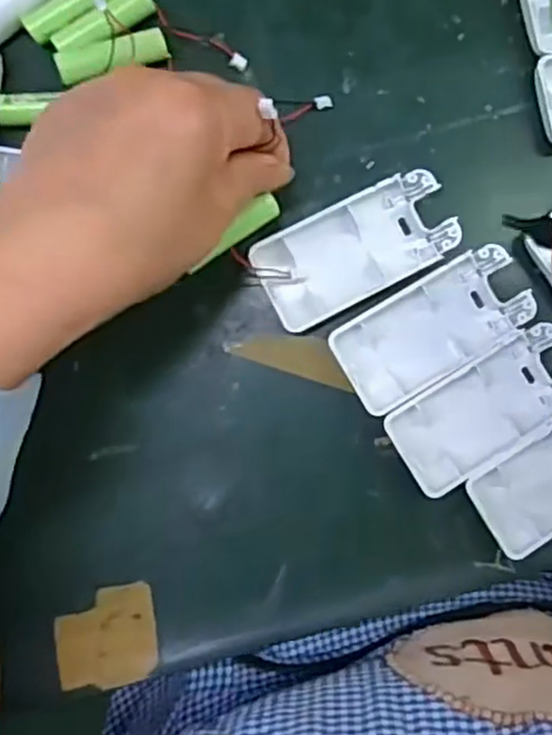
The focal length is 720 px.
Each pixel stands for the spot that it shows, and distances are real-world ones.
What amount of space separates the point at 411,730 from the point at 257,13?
1.036 feet

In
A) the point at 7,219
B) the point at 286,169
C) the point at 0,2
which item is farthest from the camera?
the point at 0,2

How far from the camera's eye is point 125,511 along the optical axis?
1.166ft

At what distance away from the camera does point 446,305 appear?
1.118 feet

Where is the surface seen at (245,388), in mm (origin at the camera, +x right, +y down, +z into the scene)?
(-13, 9, 347)

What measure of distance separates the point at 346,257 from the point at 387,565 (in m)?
0.150

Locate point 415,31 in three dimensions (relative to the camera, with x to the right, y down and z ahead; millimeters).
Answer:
(70, -167, 343)

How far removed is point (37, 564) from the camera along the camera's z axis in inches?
13.96

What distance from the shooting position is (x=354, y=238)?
1.134ft

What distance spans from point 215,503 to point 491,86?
245 millimetres

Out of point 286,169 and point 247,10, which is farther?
point 247,10

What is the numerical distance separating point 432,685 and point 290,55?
284 mm

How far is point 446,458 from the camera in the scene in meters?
0.336

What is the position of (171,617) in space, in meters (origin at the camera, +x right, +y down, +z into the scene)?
(-0.046, 0.115, 0.349)

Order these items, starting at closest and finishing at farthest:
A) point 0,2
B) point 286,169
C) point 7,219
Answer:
point 7,219 → point 286,169 → point 0,2

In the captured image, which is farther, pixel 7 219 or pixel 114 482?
pixel 114 482

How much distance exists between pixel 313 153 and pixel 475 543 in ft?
0.674

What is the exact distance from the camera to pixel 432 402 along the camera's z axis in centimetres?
34.5

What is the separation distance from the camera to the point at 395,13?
0.344 metres

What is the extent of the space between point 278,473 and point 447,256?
13.0cm

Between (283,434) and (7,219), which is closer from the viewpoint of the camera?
(7,219)

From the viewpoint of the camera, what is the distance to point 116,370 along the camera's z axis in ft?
1.158

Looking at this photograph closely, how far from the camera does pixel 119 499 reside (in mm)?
356
